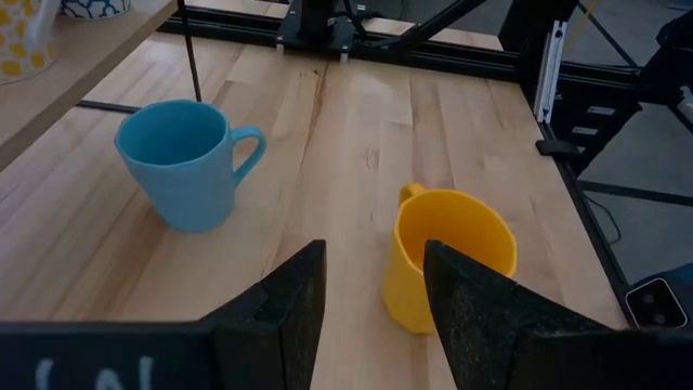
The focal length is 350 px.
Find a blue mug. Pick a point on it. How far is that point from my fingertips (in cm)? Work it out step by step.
Where the fingertips would meet: pixel (381, 260), depth ~ 11.0 cm
Blue mug: pixel (177, 140), depth ~ 33.3 cm
Ahead = object depth - fingertip depth = 33.3 - 11.0 = 22.3 cm
Right of the fingertips ~ -17.4 cm
Down from the fingertips ~ -7.5 cm
Total distance = sqrt(ahead**2 + right**2 + down**2) = sqrt(22.3**2 + (-17.4)**2 + (-7.5)**2) = 29.3 cm
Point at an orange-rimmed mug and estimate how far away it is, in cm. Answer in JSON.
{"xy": [441, 216], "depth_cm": 28.8}
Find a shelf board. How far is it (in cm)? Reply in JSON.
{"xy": [94, 43], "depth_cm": 27.1}
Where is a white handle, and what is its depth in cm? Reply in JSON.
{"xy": [39, 28], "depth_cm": 24.2}
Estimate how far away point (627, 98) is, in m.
0.613
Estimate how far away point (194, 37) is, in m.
0.586
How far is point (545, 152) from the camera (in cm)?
48.1
